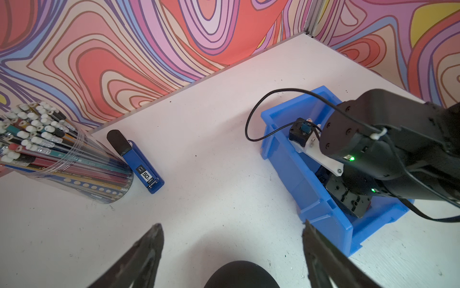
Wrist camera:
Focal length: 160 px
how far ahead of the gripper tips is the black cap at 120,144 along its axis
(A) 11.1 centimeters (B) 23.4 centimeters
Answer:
(B) 23.4 centimeters
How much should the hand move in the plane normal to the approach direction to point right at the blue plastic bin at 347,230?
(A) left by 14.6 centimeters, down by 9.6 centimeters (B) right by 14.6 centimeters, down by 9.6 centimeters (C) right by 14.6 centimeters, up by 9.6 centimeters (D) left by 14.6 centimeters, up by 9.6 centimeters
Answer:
(B) right by 14.6 centimeters, down by 9.6 centimeters
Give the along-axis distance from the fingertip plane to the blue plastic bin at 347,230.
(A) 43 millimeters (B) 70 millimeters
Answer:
(B) 70 millimeters
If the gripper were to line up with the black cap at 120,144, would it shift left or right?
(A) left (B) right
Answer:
(A) left
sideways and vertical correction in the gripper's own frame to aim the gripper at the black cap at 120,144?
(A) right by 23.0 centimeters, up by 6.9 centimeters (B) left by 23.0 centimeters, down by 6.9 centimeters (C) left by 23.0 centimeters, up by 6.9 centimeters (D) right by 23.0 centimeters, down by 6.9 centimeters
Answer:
(B) left by 23.0 centimeters, down by 6.9 centimeters
